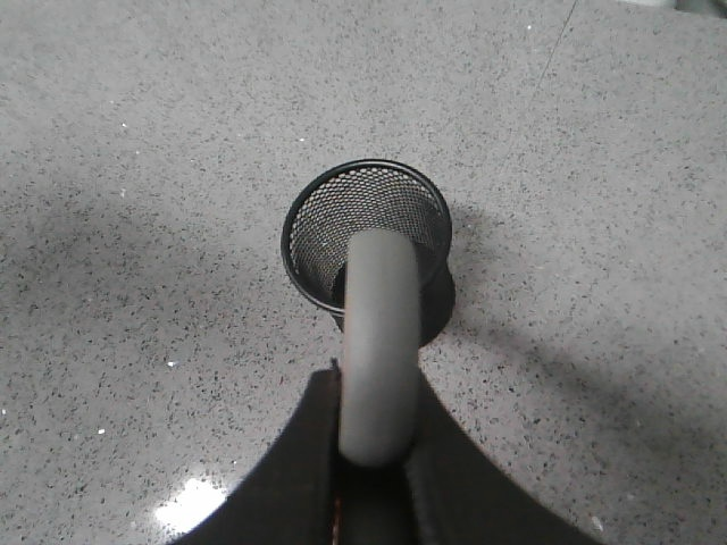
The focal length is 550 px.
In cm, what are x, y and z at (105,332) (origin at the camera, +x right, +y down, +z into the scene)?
(-18.8, 5.1, 40.1)

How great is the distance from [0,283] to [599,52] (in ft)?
1.606

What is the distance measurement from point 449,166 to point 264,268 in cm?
15.3

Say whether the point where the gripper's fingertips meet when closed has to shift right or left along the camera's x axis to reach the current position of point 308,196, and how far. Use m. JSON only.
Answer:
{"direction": "left", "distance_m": 0.033}

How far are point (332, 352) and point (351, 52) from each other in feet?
0.841

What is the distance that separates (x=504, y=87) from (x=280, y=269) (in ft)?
0.714

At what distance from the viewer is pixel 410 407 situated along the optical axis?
81mm

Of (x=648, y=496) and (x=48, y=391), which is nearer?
(x=648, y=496)

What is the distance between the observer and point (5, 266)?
44.1cm

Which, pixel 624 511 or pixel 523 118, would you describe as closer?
pixel 624 511

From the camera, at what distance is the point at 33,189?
1.542 feet

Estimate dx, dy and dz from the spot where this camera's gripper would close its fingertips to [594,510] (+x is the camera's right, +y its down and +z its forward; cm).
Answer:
(12.1, 10.2, 18.3)

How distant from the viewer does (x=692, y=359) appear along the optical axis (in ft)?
1.056

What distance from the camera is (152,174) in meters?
0.454

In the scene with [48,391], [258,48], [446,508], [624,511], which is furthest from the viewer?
[258,48]

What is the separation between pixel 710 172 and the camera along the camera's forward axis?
36.6cm

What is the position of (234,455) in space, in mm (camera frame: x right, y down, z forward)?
(-83, 122, 349)

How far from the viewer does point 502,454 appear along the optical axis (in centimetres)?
32.0

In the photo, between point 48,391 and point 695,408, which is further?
point 48,391

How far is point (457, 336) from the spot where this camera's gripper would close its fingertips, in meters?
0.243

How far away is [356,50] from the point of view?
46.8 cm

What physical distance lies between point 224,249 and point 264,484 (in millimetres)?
352

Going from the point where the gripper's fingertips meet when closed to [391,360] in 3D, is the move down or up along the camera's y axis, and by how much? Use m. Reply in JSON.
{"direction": "up", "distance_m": 0.018}

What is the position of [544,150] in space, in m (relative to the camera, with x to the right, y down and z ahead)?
(0.125, -0.078, 0.395)

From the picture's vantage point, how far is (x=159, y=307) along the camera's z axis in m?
0.402

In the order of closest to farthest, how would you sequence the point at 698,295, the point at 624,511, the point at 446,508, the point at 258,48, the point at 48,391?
the point at 446,508 → the point at 624,511 → the point at 698,295 → the point at 48,391 → the point at 258,48
